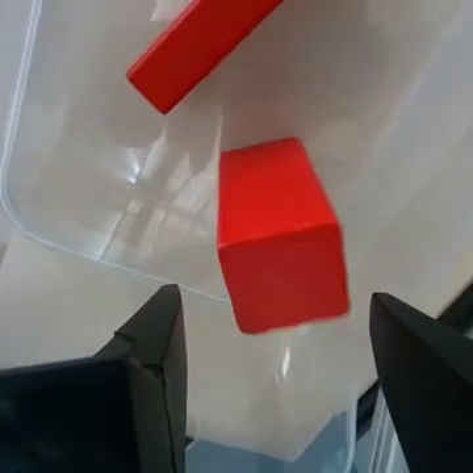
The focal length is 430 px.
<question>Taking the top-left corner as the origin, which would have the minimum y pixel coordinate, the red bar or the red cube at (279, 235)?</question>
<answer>the red bar</answer>
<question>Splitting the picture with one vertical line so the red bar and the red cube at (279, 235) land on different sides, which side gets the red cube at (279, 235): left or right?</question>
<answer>right</answer>
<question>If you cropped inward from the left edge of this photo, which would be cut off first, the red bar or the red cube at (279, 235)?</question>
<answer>the red bar</answer>
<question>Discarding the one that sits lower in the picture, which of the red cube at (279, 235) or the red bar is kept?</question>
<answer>the red bar</answer>
